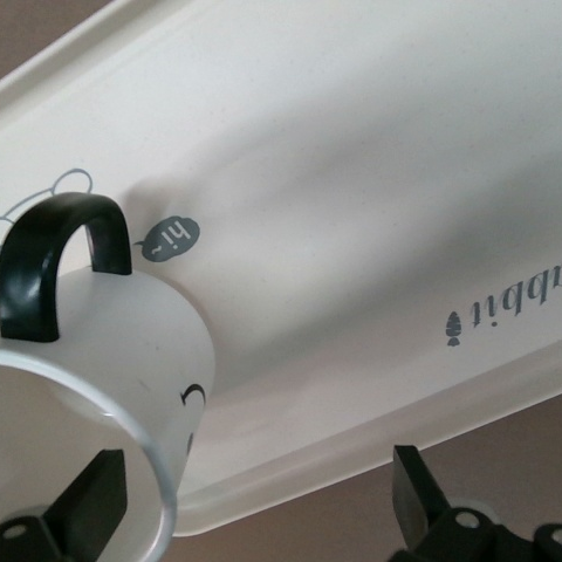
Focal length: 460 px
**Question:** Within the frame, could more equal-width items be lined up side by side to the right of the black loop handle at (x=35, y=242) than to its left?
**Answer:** Yes.

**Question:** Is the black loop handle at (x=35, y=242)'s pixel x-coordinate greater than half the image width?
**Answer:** No.

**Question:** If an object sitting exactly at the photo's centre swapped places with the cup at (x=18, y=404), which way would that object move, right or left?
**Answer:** Left.

